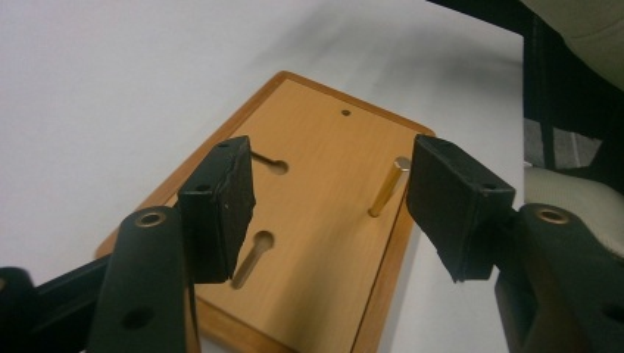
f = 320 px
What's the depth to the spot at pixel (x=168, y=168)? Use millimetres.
189 mm
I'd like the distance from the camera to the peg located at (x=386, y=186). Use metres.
0.146 m
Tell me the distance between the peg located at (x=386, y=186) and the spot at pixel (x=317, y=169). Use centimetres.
4.6 cm
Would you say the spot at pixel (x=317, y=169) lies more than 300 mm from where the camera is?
no
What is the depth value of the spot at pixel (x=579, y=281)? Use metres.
0.057 m
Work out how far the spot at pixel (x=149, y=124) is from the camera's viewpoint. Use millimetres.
210 mm
